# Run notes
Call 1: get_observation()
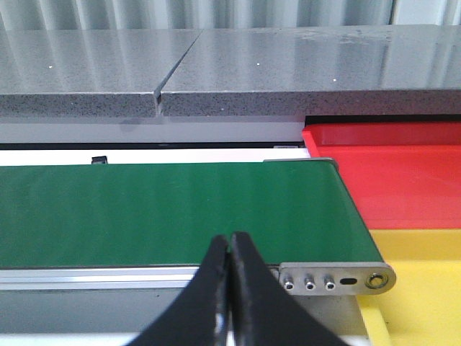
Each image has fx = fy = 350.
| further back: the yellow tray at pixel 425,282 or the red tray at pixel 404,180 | red tray |
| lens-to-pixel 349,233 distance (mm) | 280 |
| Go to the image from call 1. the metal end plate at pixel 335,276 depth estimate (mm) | 250 |
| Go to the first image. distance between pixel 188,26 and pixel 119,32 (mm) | 204 |
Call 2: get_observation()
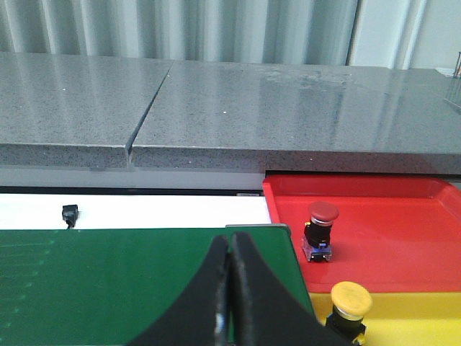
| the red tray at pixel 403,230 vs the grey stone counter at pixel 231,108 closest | red tray |
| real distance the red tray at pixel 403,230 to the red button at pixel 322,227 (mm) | 173 |
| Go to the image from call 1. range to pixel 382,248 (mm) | 342 |
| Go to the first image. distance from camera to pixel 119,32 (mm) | 1012 |
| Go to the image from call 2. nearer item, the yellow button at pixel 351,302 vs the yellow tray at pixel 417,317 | yellow button |
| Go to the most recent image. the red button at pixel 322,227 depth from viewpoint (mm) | 454 |
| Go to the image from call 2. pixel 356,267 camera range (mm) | 475 |
